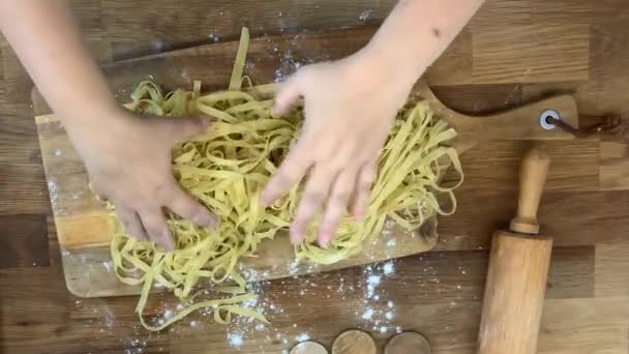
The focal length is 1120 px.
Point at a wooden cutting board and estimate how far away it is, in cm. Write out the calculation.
Location: (215, 75)
Opposite edges: (50, 186), (571, 99)
Size in the image = sqrt((571 - 50)^2 + (186 - 99)^2) = 528 px
Real size ≈ 50.0 cm
Distance = focal length * real size / size in the image = 1120 * 50.0 / 528 = 106.1 cm
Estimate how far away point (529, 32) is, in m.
1.094
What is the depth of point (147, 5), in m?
1.070
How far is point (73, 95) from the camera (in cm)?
89.0
